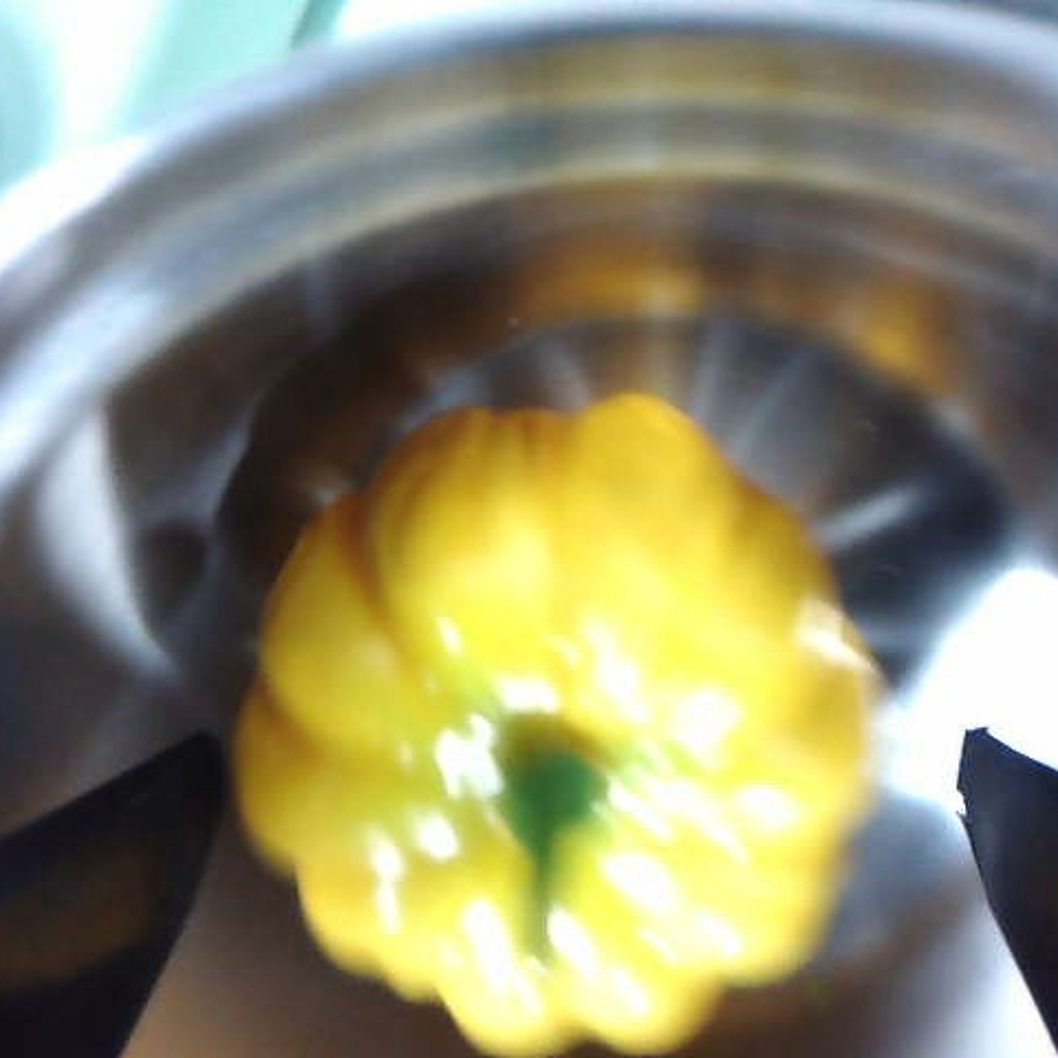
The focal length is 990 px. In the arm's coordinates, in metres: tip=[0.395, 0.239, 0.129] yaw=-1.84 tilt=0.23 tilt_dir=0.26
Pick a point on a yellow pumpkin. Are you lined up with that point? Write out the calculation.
Yellow pumpkin: pixel (560, 706)
Going straight down, the gripper lands at: (596, 764)
Error right in the image ≈ -0.004 m
Error up in the image ≈ 0.009 m
Image right, in the arm's axes = (cos(yaw), sin(yaw)) = (cos(-1.84), sin(-1.84)) = (-0.266, -0.964)
Image up, in the arm's axes = (-sin(yaw), cos(yaw)) = (0.964, -0.266)
Move = error right · image right + error up · image up = -0.004 · (-0.266, -0.964) + 0.009 · (0.964, -0.266) = (0.010, 0.001) m
New position = tip + move = (0.395, 0.239) + (0.010, 0.001) = (0.405, 0.240) m
Distance to move = √(0.010² + 0.001²) = 0.010 m
Lined up (within 0.02 m)? 0.010 < 0.02, so yes
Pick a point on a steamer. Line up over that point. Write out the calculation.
Steamer: pixel (530, 91)
Going straight down, the gripper lands at: (596, 764)
Error right in the image ≈ -0.016 m
Error up in the image ≈ 0.088 m
Image right, in the arm's axes = (cos(yaw), sin(yaw)) = (cos(-1.84), sin(-1.84)) = (-0.266, -0.964)
Image up, in the arm's axes = (-sin(yaw), cos(yaw)) = (0.964, -0.266)
Move = error right · image right + error up · image up = -0.016 · (-0.266, -0.964) + 0.088 · (0.964, -0.266) = (0.089, -0.008) m
New position = tip + move = (0.395, 0.239) + (0.089, -0.008) = (0.484, 0.231) m
Distance to move = √(0.089² + (-0.008)²) = 0.089 m
Lined up before moving (within 0.02 m)? 0.089 ≥ 0.02, so no
